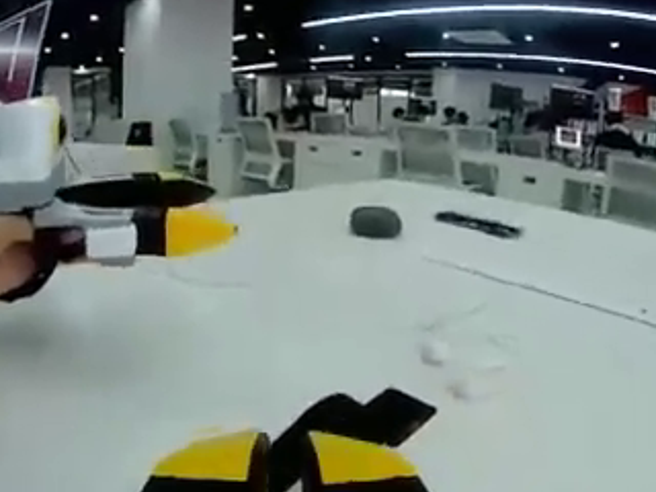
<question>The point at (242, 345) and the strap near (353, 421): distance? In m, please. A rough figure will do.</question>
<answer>~0.11 meters.</answer>
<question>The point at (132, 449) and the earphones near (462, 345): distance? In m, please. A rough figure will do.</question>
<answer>~0.24 meters.</answer>
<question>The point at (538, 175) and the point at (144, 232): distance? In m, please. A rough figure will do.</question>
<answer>~2.34 meters.</answer>
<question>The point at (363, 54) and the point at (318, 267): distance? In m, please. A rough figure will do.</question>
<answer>~5.37 meters.</answer>
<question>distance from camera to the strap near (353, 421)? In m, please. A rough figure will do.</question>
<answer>~0.21 meters.</answer>
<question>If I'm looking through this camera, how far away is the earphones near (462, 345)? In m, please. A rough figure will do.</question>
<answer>~0.31 meters.</answer>
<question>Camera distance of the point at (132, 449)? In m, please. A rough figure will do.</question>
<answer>~0.18 meters.</answer>
